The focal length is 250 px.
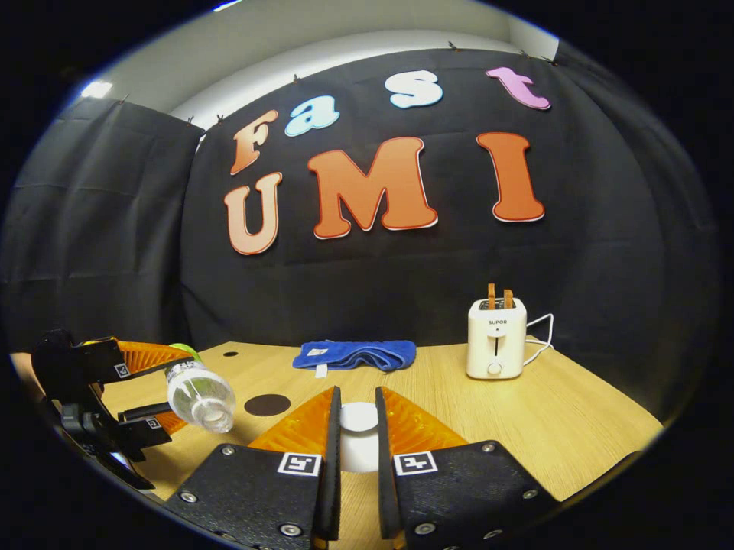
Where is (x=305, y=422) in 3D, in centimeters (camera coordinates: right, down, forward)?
(-3.1, 8.5, 10.0)

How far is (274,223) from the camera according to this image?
28.88 inches

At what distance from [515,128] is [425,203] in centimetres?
40.5

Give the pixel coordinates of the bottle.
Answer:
[199,396]

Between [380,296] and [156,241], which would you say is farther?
[156,241]

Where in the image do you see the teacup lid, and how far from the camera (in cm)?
(358, 435), 9.8 cm

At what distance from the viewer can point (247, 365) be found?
584mm

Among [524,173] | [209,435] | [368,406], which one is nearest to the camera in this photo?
[368,406]

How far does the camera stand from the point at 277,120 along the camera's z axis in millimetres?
747

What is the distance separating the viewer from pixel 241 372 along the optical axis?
53.2 centimetres

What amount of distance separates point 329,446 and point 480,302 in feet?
1.70

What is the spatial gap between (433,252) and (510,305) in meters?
0.25

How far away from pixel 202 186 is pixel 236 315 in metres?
0.70

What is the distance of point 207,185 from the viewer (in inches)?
33.69

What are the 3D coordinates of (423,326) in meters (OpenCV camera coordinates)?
(0.152, 0.156, 0.628)

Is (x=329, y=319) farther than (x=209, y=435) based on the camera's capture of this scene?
Yes

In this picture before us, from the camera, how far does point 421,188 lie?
58.5 centimetres

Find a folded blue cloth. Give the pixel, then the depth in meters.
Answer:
(354,354), 0.563 meters

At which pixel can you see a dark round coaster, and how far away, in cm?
(267, 405), 37.1 cm

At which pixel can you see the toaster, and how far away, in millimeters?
[495,338], 370 millimeters

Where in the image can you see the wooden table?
(550, 428)

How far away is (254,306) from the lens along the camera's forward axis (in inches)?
30.57

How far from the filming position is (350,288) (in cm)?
67.7
